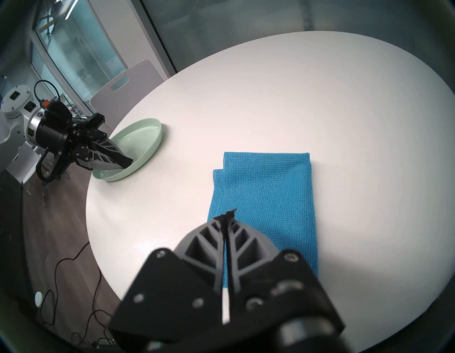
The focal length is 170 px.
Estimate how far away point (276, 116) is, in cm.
29.5
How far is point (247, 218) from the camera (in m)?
0.186
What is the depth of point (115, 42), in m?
1.159
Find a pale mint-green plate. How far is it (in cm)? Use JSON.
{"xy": [139, 139], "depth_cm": 40.0}
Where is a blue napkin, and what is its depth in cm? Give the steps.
Position in the image: (269, 189)
Edge pixels: (208, 213), (314, 214)
Size in the image = √((314 - 208)² + (214 - 213)²) = 106 px
True size ≈ 11.9 cm
Distance = focal length × true size / size in the image = 170 × 11.9 / 106 = 19.1 cm
